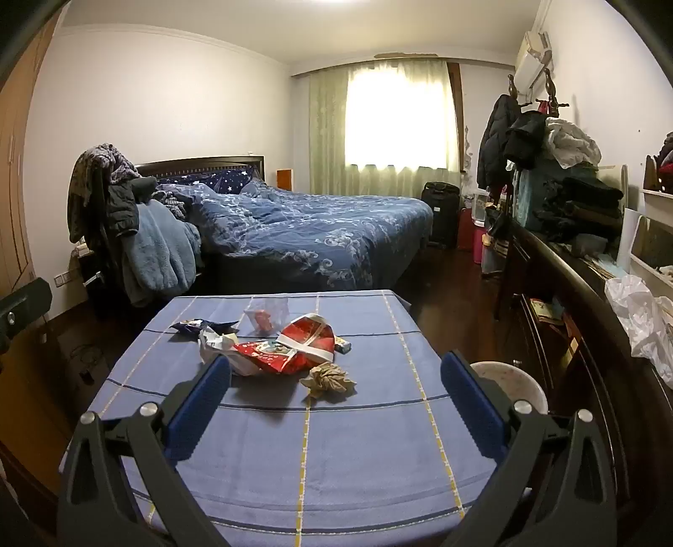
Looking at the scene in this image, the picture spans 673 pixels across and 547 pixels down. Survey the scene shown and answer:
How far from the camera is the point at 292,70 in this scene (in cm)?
294.6

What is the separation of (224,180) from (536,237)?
250.2 centimetres

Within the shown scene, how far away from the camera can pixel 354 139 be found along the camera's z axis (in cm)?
313.0

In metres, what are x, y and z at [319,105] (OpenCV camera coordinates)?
(-0.269, -2.504, 3.117)

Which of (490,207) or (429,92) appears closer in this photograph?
(490,207)

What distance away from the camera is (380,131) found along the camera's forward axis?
294.3 cm

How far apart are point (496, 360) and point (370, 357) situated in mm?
1029

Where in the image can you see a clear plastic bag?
(267,316)

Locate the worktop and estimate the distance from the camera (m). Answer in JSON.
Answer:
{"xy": [269, 455], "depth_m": 0.234}

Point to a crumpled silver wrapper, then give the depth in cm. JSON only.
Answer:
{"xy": [217, 343], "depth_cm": 35.2}

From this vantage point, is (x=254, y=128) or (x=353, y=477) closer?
(x=353, y=477)

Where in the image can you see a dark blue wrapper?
(198, 326)

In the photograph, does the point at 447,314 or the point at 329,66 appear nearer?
the point at 447,314

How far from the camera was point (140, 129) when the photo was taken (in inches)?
58.25

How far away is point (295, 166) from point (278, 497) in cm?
400.1

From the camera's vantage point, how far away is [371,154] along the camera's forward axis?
10.245 feet

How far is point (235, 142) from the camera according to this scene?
101.53 inches

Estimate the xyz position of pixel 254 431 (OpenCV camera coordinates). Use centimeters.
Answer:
(-10.1, 18.5, 26.3)

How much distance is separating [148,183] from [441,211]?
271.3cm

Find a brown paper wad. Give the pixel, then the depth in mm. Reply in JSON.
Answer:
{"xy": [328, 379], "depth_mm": 323}

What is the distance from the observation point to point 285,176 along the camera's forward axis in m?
3.30

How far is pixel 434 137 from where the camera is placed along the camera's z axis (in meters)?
2.69
